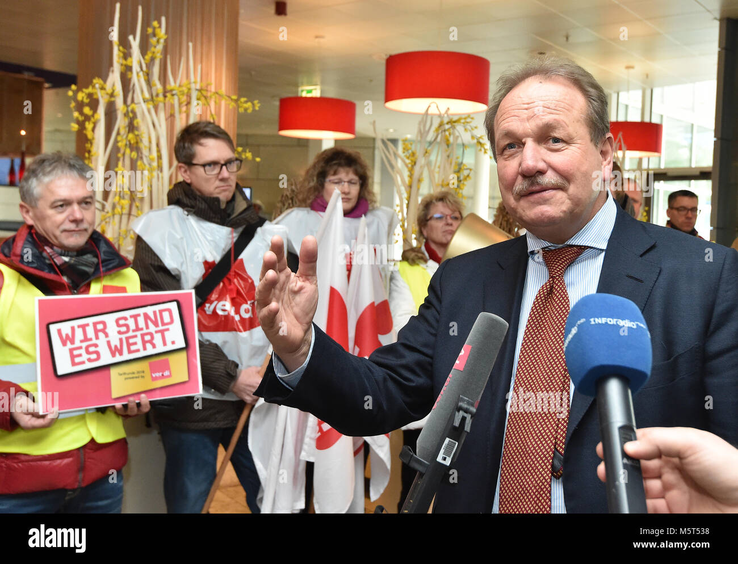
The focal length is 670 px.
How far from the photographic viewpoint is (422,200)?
3.67 m

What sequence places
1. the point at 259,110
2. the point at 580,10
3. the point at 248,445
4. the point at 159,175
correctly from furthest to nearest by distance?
the point at 259,110 → the point at 580,10 → the point at 159,175 → the point at 248,445

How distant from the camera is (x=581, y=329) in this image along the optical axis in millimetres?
642

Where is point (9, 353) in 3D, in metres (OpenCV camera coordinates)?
(-1.02, 0.20, 1.91)

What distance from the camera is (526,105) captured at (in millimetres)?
1216

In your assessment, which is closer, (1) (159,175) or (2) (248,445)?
(2) (248,445)

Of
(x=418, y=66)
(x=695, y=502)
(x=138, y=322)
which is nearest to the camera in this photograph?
(x=695, y=502)

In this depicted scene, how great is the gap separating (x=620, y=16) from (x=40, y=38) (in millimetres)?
7039

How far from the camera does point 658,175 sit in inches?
429

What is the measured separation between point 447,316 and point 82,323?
1.18 meters

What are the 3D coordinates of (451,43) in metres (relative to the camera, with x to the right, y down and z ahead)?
(1.03, -2.96, 8.32)

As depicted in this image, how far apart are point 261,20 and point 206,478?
6352 mm

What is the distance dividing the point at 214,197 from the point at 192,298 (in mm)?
511

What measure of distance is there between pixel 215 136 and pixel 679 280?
1.91 metres

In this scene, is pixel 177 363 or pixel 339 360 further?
pixel 177 363

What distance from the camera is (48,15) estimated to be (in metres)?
7.60

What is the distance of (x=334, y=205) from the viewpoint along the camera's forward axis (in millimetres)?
2615

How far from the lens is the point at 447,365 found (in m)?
1.26

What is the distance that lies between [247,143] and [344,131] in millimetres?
9809

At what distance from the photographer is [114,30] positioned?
3.35 m

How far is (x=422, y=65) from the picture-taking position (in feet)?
14.3

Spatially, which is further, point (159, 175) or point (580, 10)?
point (580, 10)

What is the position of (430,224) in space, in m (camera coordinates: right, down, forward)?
(0.32, -0.30, 3.49)
